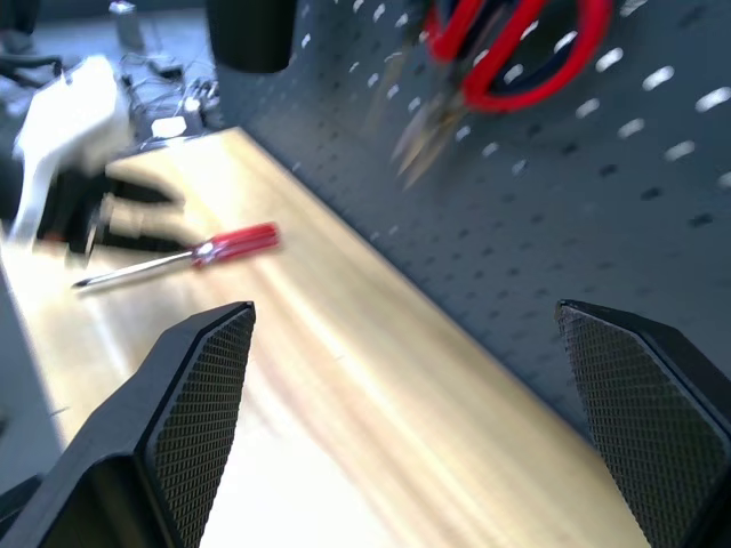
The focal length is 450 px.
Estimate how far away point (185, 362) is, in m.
0.07
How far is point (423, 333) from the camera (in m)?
0.41
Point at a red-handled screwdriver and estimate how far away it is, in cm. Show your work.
Location: (237, 244)
Edge pixels: (72, 285), (278, 234)
Size in pixels = √((278 - 72)² + (285 - 234)²) = 212 px
True size ≈ 19.8 cm
Distance from the camera = focal length × true size / size in pixels = 450 × 19.8 / 212 = 42.0 cm
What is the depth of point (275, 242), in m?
0.48
